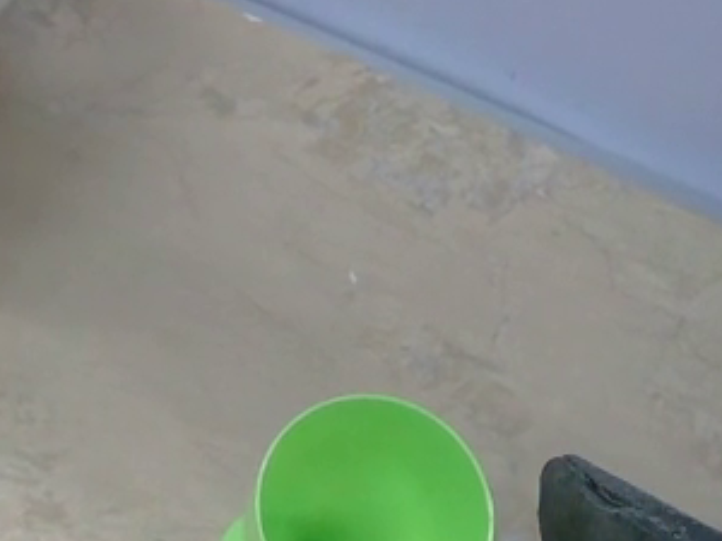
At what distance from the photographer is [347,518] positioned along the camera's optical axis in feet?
1.32

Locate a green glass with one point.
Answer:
(369, 515)

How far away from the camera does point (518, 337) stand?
55.9 cm

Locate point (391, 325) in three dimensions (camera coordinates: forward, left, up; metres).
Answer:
(0.541, -0.016, -0.032)

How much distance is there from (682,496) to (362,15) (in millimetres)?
352

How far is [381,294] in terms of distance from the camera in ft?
1.80

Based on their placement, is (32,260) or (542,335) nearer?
(32,260)

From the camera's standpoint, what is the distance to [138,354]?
1.624 ft

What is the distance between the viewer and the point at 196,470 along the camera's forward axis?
47.5cm

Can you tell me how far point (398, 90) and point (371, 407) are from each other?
32.0cm

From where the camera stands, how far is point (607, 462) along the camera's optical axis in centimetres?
53.8

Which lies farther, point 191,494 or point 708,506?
point 708,506

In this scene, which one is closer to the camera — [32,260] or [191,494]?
[191,494]

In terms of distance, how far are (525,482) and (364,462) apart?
179 millimetres

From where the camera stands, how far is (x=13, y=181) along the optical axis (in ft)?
1.71

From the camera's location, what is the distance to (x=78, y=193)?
1.732 feet

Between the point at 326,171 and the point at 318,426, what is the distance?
10.34 inches

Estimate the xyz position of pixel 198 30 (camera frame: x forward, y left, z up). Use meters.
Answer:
(0.598, 0.102, 0.148)
